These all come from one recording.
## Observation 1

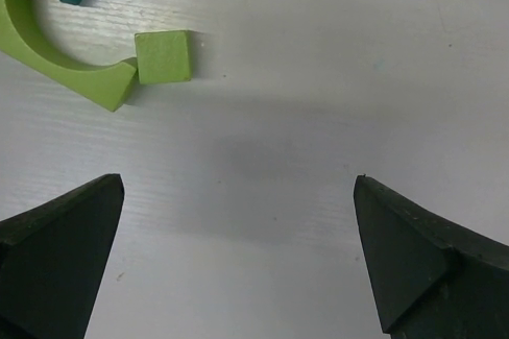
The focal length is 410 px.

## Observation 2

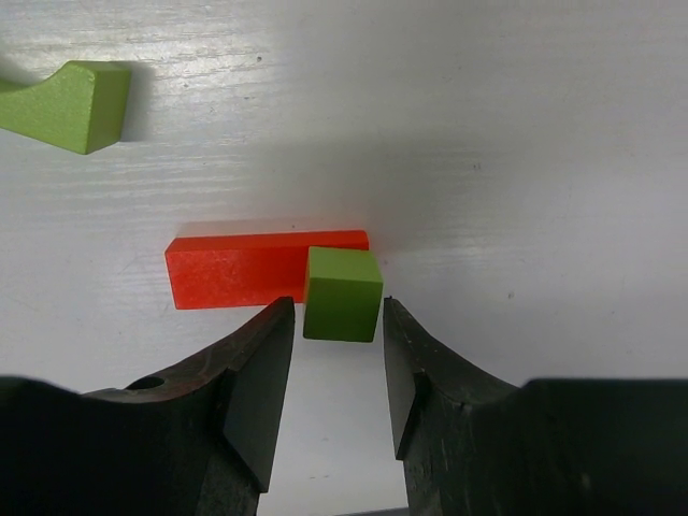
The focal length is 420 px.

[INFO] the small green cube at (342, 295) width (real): 1.0 in.
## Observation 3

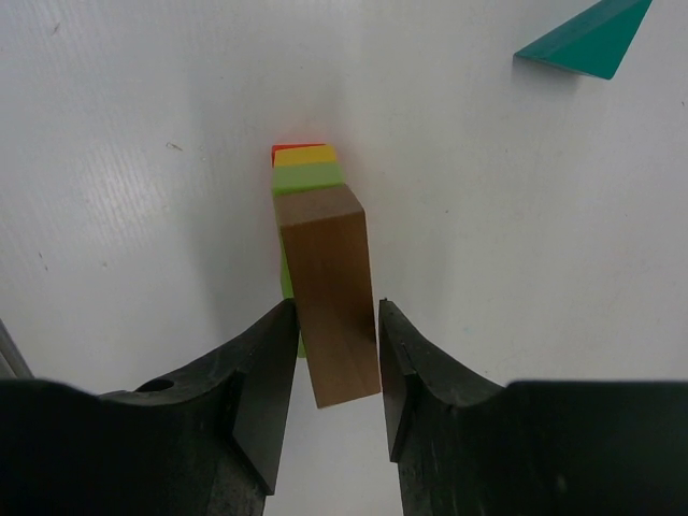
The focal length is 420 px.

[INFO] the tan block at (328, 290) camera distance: 5.1 in.
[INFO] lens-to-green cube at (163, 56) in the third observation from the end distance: 7.6 in.
